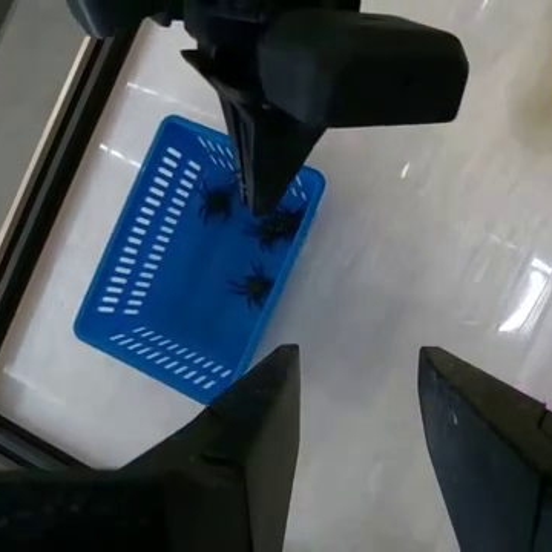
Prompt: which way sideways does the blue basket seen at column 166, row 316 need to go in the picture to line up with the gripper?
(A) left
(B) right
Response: B

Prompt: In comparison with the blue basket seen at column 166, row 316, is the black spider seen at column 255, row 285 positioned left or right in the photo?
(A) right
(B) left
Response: A

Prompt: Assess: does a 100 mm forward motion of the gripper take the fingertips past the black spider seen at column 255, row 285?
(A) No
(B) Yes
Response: A

